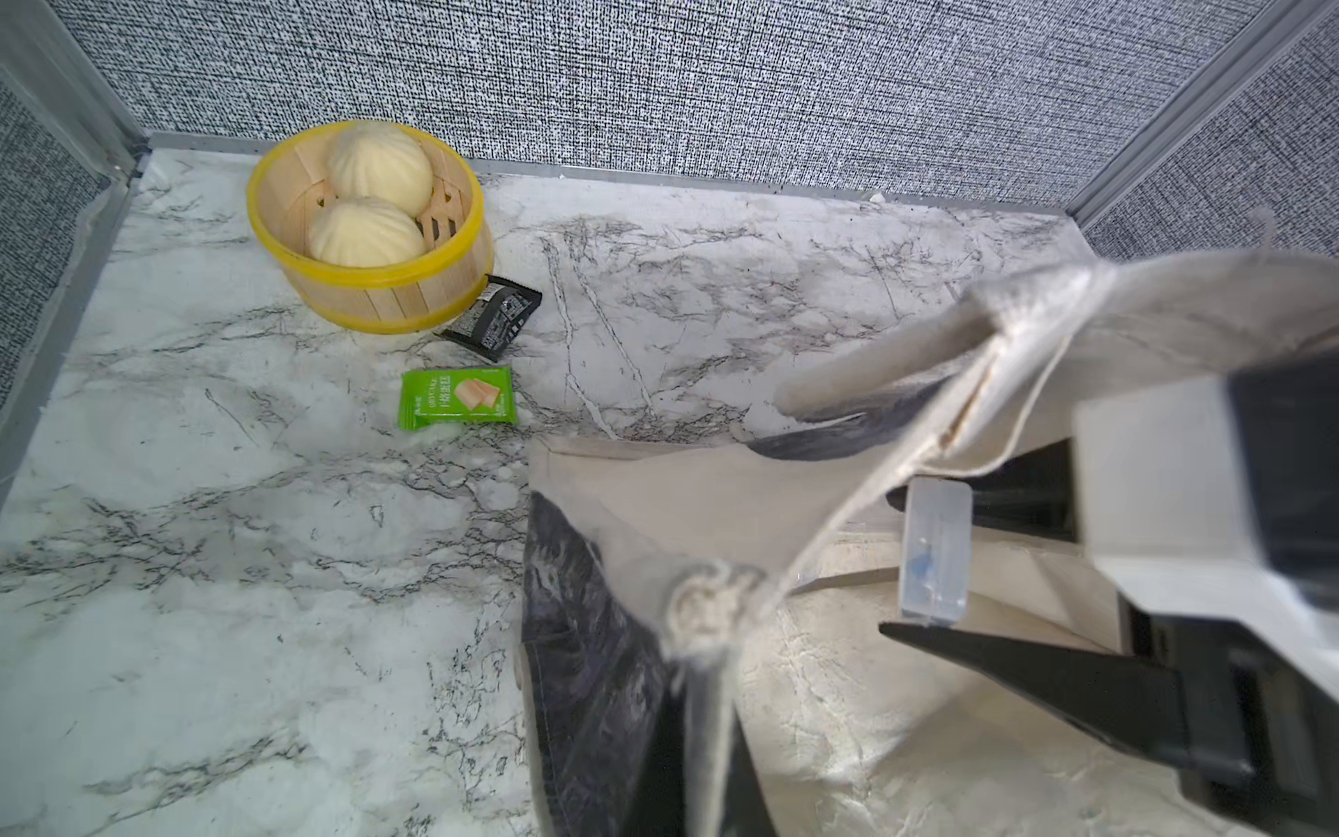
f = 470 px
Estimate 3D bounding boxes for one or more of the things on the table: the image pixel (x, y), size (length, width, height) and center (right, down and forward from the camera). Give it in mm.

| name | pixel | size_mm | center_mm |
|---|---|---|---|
| black snack packet | [487, 327] | [75, 49, 23] | [-148, -80, 405] |

